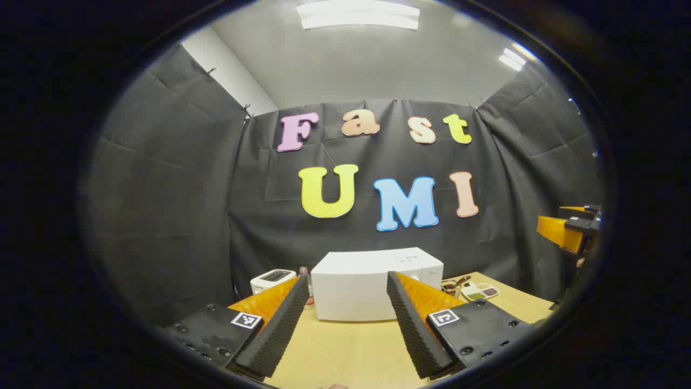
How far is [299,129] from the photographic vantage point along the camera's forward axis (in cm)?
111.5

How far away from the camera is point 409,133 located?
1.02 meters

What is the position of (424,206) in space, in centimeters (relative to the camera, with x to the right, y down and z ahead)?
(45.2, 5.1, 91.4)

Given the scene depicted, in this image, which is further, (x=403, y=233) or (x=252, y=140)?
(x=252, y=140)

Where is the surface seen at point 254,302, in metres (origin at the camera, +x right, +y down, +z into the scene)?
(-0.063, 0.082, 0.087)

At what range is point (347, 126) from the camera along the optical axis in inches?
42.37

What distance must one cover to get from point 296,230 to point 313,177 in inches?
14.16

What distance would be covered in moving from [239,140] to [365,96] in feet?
6.83

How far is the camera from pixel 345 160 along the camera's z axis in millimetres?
1010

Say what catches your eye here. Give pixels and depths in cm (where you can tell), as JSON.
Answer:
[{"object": "white toaster", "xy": [272, 280], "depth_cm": 59.4}, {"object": "wooden table", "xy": [351, 351]}, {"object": "white microwave", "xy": [367, 286], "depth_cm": 47.5}]

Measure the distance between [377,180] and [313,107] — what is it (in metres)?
0.83

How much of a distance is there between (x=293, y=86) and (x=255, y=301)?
9.714ft

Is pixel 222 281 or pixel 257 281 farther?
pixel 222 281

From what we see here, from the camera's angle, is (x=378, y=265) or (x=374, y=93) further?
(x=374, y=93)

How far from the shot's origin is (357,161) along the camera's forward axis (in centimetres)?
100.0

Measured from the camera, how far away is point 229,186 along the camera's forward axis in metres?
0.99

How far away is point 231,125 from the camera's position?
100.7 centimetres

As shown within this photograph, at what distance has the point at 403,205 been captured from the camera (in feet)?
3.04
